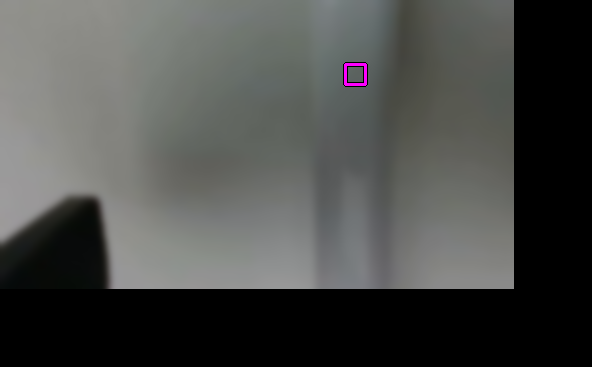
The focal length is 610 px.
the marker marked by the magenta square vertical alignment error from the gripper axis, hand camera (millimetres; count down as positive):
-29
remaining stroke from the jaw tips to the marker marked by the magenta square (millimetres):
5
